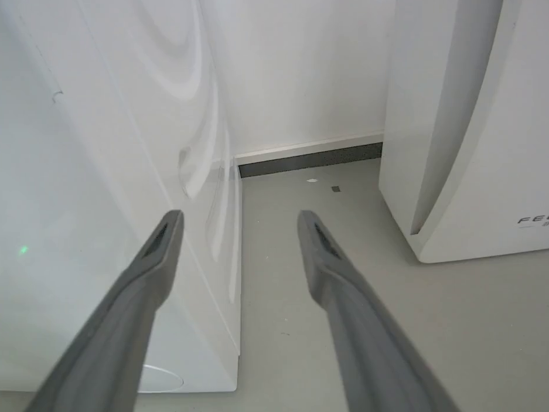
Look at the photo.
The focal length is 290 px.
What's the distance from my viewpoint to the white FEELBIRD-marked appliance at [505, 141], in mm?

From the lens, the white FEELBIRD-marked appliance at [505, 141] is about 343 mm away.

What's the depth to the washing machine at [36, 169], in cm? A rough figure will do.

From the viewpoint of this photo, the washing machine at [36, 169] is 14 cm away.

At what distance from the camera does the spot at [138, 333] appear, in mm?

Relative to the camera, the spot at [138, 333] sits at a depth of 65 mm.

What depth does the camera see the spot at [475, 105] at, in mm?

Seen from the camera, the spot at [475, 105] lies at a depth of 349 mm.

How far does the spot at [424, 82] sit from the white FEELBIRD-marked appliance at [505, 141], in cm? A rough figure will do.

A straight line from the white FEELBIRD-marked appliance at [505, 141] to the spot at [424, 82] would be 12 cm long.

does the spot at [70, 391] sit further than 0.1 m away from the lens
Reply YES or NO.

NO

